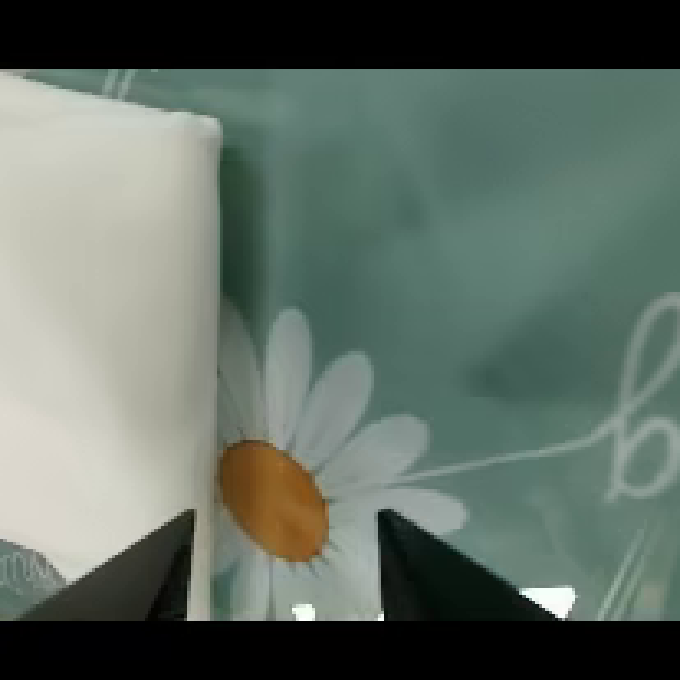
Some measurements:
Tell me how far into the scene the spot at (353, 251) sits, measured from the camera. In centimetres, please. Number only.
18
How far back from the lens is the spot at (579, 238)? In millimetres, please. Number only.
153
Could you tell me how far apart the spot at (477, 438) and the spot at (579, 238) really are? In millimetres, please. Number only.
54
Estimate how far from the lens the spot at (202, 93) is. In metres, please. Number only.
0.19
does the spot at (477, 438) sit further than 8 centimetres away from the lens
yes
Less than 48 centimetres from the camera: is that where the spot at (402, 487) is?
yes
